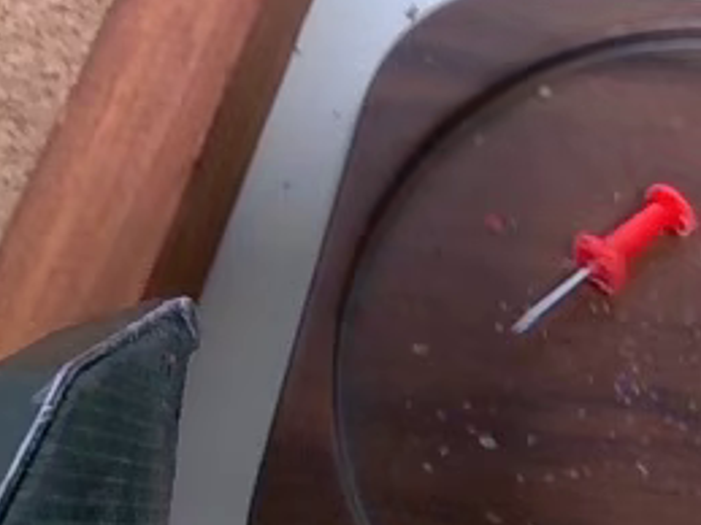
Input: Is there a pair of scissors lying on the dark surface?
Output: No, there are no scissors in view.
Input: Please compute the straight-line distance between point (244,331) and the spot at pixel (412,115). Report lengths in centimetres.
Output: Just about 3.2 centimeters.
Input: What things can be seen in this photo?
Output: A pushpin, a dark brown surface with a curved groove, small crumbs, a pale strip, a reddish-brown wooden strip and a dark gripper finger
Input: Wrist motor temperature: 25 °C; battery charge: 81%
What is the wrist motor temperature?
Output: 25 °C
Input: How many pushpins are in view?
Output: One
